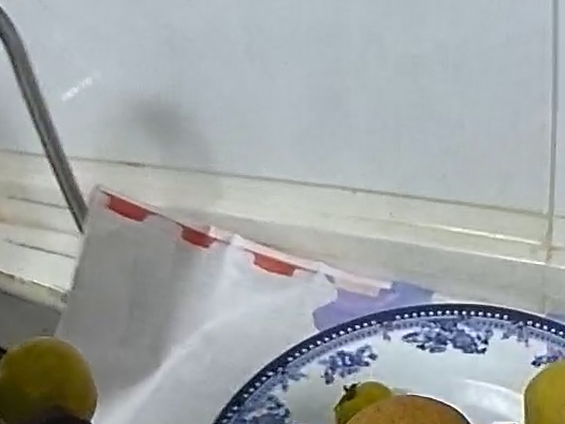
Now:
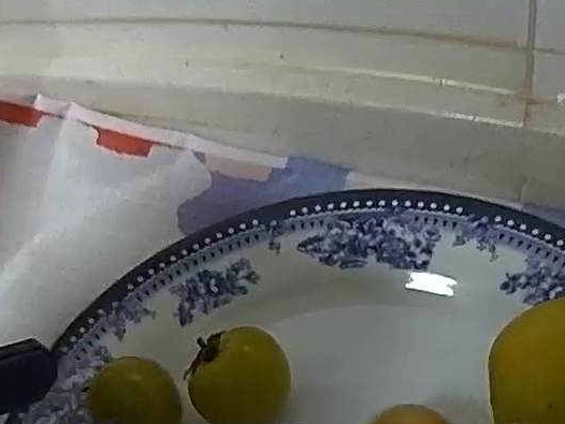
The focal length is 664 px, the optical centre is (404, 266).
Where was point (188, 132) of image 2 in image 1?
[322, 261]
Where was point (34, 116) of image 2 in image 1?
[209, 241]
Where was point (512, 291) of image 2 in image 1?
[538, 365]
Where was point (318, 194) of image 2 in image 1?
[414, 306]
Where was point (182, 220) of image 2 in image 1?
[316, 320]
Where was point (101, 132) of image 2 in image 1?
[257, 256]
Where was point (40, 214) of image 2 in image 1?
[209, 310]
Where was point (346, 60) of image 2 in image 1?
[434, 220]
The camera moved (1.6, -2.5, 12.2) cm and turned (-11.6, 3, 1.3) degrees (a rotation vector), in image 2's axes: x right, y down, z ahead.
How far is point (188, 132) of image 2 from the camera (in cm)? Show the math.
In image 1: (322, 261)
Lens distortion: too large to triangulate
Depth by eye ≈ 24.7 cm
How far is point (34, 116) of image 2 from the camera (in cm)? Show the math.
In image 1: (209, 241)
Lens distortion: too large to triangulate
Depth by eye ≈ 23.2 cm
